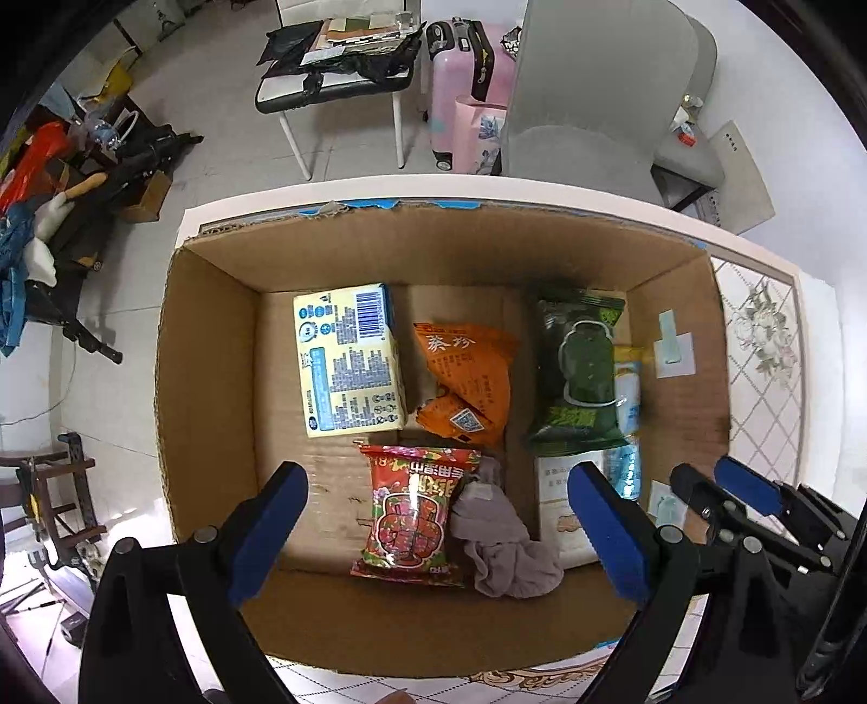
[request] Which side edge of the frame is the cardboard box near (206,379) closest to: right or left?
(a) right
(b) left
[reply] (b) left
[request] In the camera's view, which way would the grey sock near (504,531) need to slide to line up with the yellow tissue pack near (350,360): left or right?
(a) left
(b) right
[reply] (a) left
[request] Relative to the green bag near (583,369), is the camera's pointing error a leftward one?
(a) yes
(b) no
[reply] (a) yes
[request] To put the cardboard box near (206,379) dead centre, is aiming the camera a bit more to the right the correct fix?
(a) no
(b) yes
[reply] (a) no
